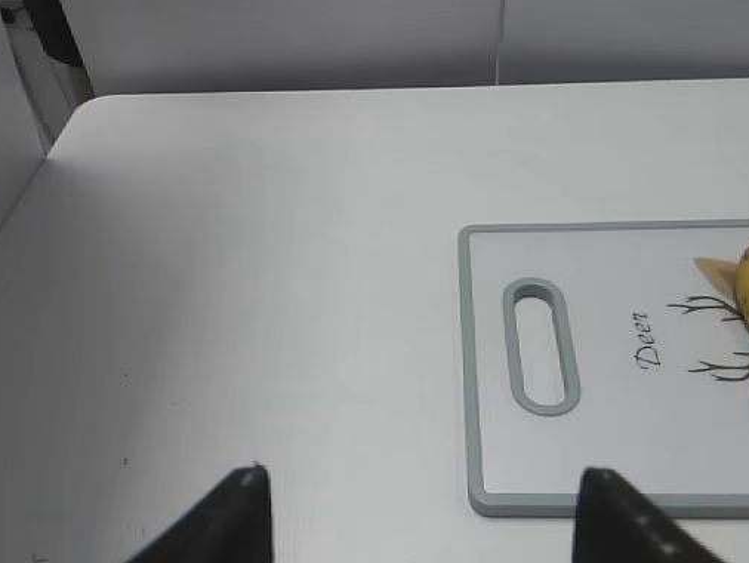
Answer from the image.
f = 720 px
- distance gripper fingertips→the board at x=625, y=433 in centimeters? A rough figure will do. Reply in plain English.
- Roughly 31 cm.
